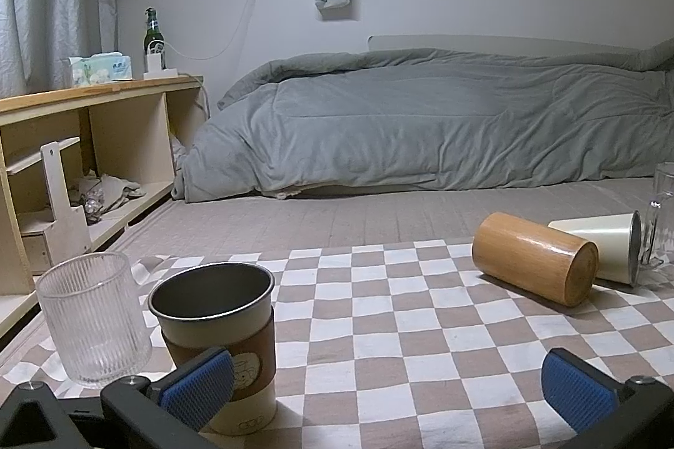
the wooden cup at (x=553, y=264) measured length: 0.13 m
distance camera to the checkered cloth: 0.38 m
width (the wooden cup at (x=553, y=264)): 0.07 m
